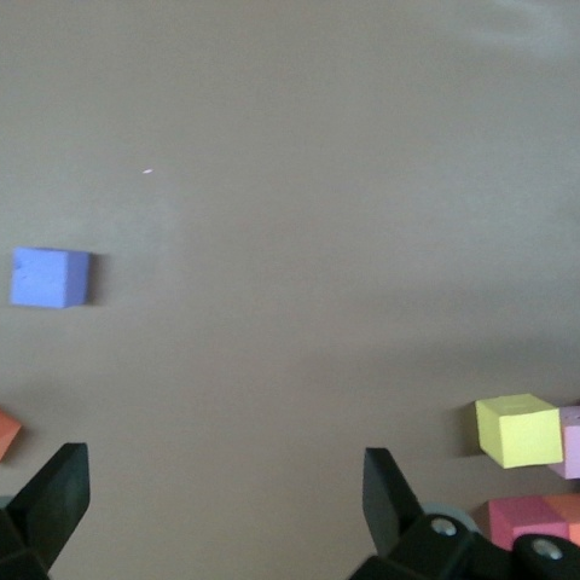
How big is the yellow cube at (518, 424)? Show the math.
Real size ~ 8.0 cm
Endpoints: (516, 395), (523, 466)
Size in pixels = sqrt((523 - 516)**2 + (466 - 395)**2) = 71 px
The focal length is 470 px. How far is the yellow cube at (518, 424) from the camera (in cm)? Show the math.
Depth = focal length * real size / size in pixels = 470 * 8.0 / 71 = 53.0 cm
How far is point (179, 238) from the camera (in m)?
0.553
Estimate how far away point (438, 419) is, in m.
0.563
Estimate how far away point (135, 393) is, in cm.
56.8
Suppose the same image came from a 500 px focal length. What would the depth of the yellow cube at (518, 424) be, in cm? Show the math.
Depth = focal length * real size / size in pixels = 500 * 8.0 / 71 = 56.3 cm
